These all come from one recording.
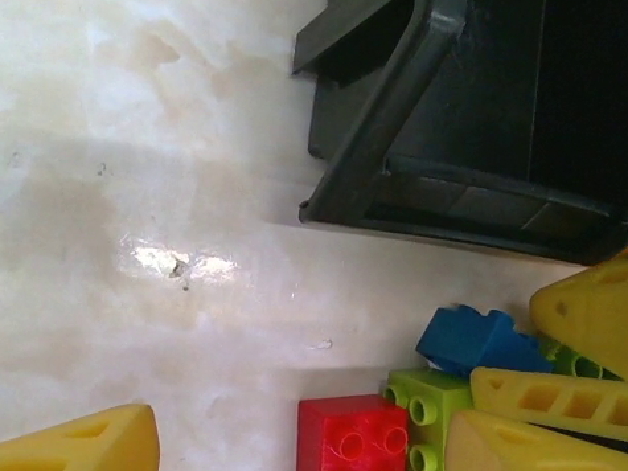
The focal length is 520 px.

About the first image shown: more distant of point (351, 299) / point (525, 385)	point (351, 299)
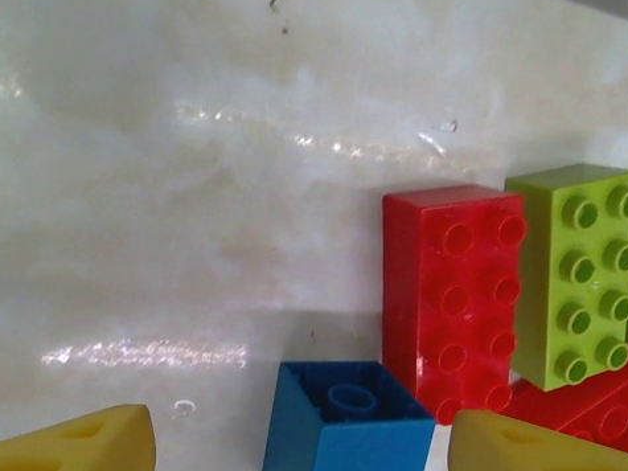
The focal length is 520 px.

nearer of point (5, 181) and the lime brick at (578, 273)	point (5, 181)
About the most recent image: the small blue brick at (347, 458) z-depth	12.2 centimeters
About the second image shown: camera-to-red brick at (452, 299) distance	13.7 centimeters
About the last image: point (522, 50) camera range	14.9 centimeters
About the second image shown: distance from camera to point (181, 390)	13.7 centimeters
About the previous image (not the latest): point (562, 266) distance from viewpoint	23.2 centimeters
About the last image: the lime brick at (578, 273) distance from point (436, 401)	5.5 centimeters
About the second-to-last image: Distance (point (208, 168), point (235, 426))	8.4 centimeters
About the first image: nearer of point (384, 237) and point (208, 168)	point (208, 168)
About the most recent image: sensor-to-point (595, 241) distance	15.0 centimeters
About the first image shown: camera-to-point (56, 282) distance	14.5 centimeters
